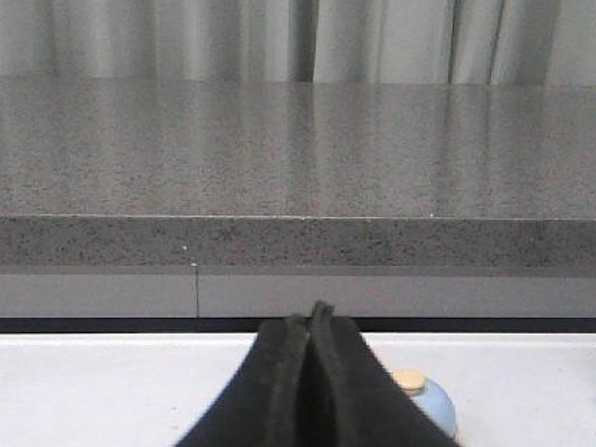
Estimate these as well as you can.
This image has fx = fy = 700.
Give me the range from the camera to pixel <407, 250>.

Depth: 52.4 centimetres.

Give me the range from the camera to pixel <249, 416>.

Depth: 8.8 centimetres.

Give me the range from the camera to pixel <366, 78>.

Depth: 112.4 centimetres.

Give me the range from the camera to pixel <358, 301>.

Depth: 55.3 centimetres.

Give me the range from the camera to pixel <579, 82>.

Depth: 114.2 centimetres.

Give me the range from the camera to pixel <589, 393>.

Depth: 47.6 centimetres.

